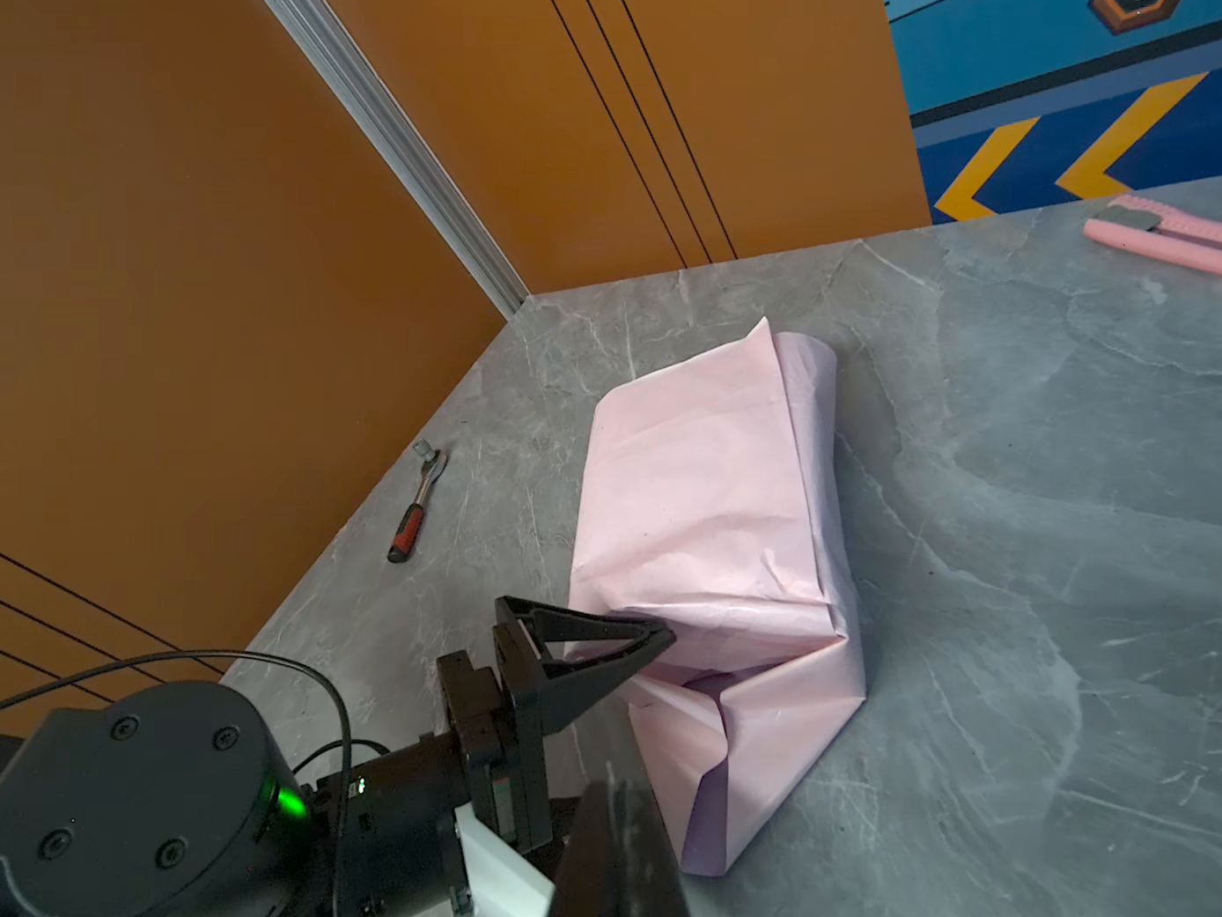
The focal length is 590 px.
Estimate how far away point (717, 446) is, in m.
0.34
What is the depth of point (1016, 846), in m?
0.23
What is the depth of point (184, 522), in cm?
68.7
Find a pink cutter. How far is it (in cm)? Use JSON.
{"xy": [1136, 225], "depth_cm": 35.6}
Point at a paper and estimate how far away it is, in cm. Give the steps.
Pixel: (707, 529)
Opposite edges: (691, 359), (736, 857)
Size in the image = √((736 - 691)² + (857 - 359)²) = 500 px
True size ≈ 26.6 cm
Distance = focal length × true size / size in the image = 590 × 26.6 / 500 = 31.4 cm
